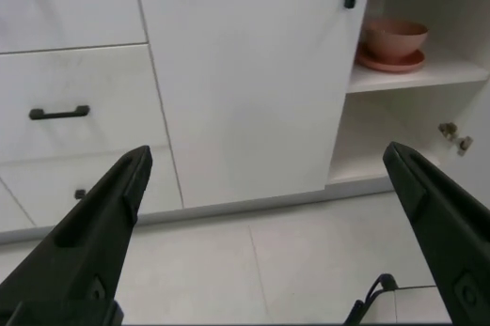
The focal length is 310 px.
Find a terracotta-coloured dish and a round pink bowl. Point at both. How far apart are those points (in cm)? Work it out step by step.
Terracotta-coloured dish: pixel (411, 62), depth ~ 74.1 cm
Round pink bowl: pixel (396, 37), depth ~ 71.0 cm
Difference across the image ~ 6.9 cm
Depth difference = 74.1 - 71.0 = 3.1 cm
Straight-line distance = sqrt(difference across the image**2 + depth difference**2) = sqrt(6.9**2 + 3.1**2) = 7.6 cm
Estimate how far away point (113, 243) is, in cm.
9.1
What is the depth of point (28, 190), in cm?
69.6
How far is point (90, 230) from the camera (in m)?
0.085
